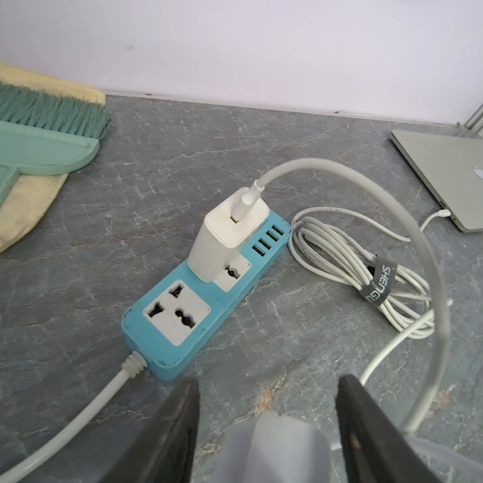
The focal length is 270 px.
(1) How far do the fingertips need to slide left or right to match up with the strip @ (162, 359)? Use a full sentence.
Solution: Taken left-right from the claw, the strip @ (162, 359) is located 6.3 cm left.
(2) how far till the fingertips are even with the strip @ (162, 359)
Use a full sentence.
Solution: Looking down the gripper's axis, the fingertips are behind the strip @ (162, 359) by 5.8 cm.
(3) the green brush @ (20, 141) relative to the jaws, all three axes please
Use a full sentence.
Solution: To bring the fingertips to the green brush @ (20, 141), the gripper must move 22.0 cm left, 5.0 cm up and 19.5 cm forward.
